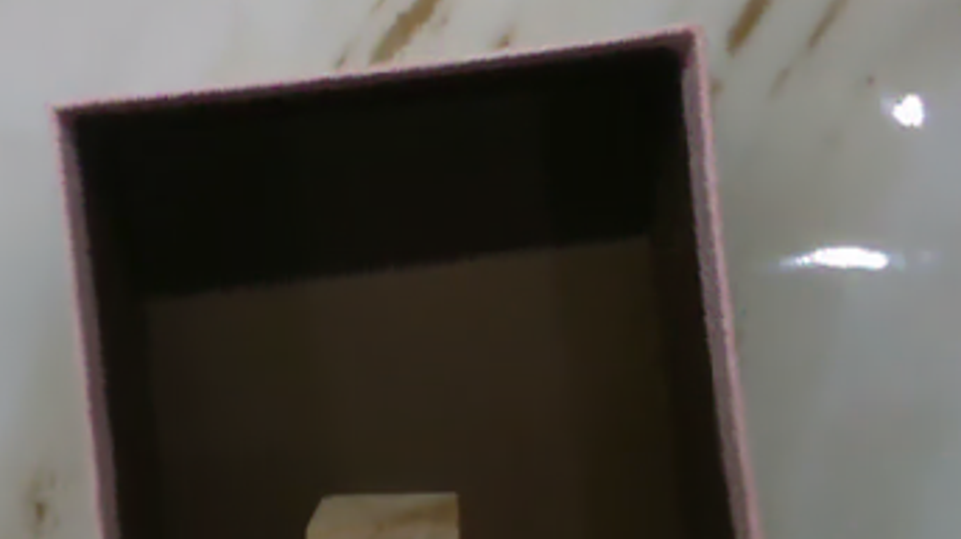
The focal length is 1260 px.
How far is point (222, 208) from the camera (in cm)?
34.0
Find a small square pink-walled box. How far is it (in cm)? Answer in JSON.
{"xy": [403, 289], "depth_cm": 34.2}
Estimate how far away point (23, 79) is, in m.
0.342
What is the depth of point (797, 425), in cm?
34.6
